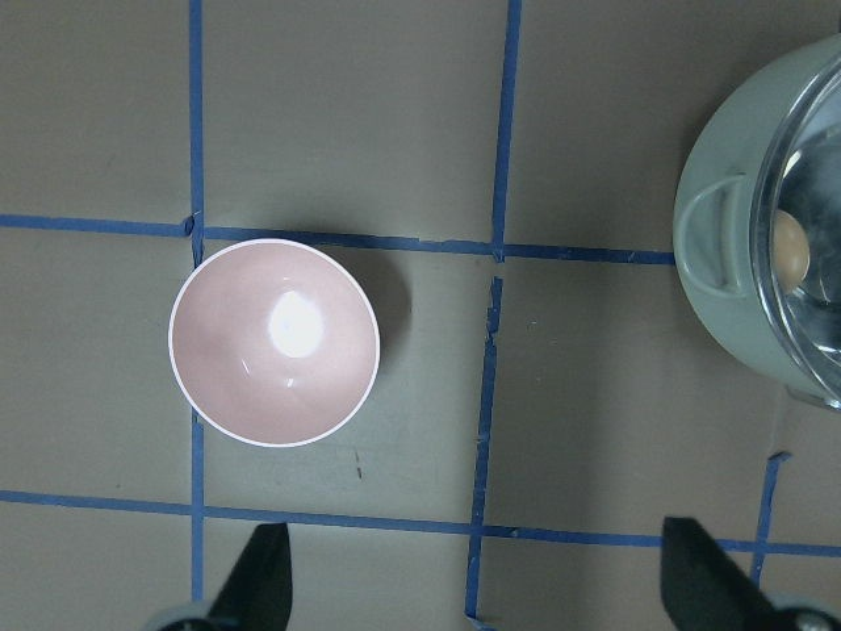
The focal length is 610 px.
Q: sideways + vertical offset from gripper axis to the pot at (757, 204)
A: right 17.3 cm / up 10.0 cm
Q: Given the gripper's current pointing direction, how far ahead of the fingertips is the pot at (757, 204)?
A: around 19.5 cm
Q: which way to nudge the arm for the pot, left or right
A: right
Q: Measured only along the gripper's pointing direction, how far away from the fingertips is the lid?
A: around 25.7 cm
